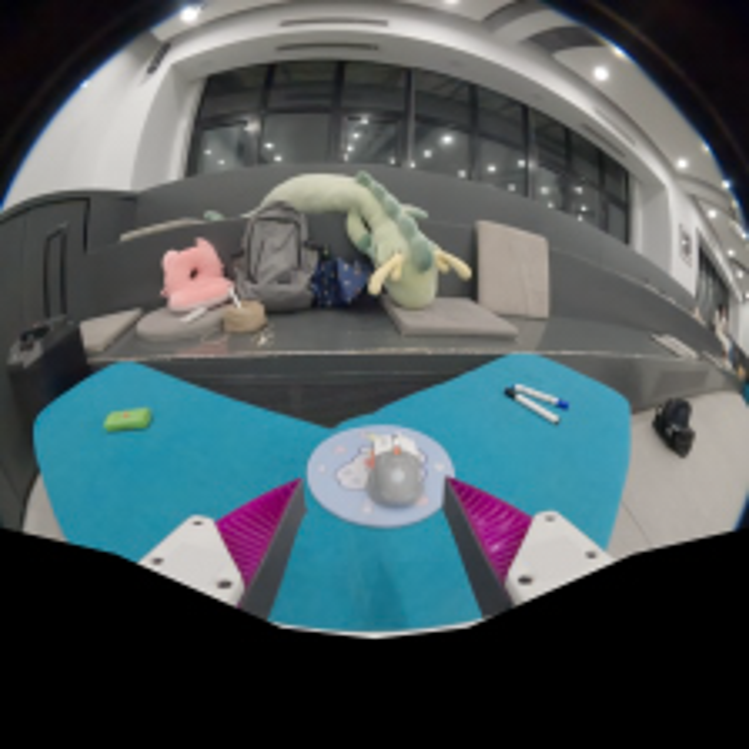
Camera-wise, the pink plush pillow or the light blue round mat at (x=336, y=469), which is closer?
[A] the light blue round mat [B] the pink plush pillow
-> A
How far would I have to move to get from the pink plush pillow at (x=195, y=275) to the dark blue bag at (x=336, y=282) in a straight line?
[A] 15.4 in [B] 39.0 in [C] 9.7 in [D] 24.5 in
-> D
